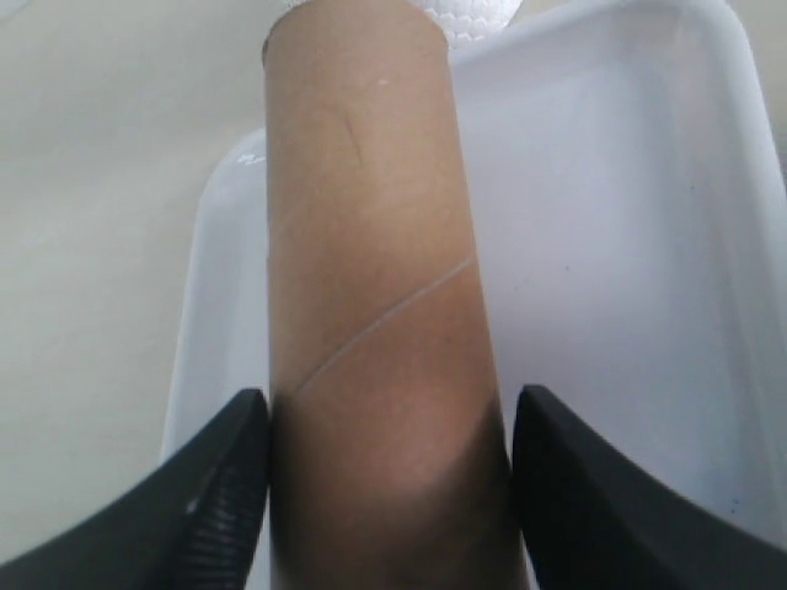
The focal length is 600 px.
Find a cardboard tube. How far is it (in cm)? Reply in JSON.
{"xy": [389, 494], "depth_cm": 8.8}
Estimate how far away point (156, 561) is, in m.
0.06
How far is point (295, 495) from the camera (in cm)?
9.5
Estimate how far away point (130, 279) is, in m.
0.28
